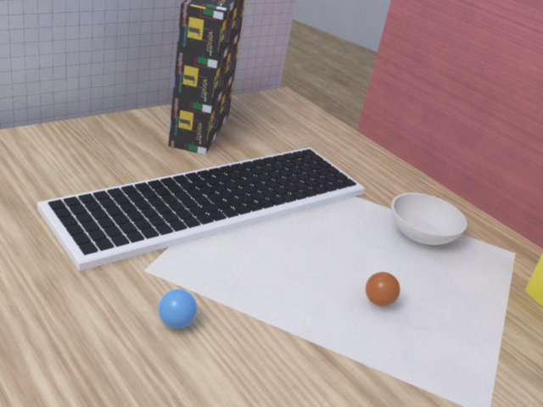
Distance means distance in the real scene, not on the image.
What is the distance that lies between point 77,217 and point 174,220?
4.48 inches

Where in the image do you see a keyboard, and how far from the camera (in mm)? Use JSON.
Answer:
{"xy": [192, 205], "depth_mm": 824}

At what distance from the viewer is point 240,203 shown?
847 mm

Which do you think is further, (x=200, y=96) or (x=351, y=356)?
(x=200, y=96)

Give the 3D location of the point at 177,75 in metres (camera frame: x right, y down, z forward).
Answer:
(-0.133, -0.183, 0.918)

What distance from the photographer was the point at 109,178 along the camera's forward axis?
34.56 inches

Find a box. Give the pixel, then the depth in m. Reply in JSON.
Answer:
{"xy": [204, 71], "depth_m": 0.909}

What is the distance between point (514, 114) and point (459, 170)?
16.8cm

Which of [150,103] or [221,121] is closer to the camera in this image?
[221,121]

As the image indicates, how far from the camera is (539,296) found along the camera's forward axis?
0.797m

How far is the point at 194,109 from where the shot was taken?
94.1cm

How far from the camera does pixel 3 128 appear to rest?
0.981 meters

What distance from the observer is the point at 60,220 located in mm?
753

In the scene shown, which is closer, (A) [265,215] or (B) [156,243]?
(B) [156,243]

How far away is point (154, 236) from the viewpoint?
76.0 cm

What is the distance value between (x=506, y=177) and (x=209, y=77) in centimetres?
62.5

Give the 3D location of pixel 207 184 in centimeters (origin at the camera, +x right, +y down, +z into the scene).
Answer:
(-8.7, -2.6, 87.4)

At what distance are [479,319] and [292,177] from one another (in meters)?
0.326

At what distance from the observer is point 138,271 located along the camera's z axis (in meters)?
0.724
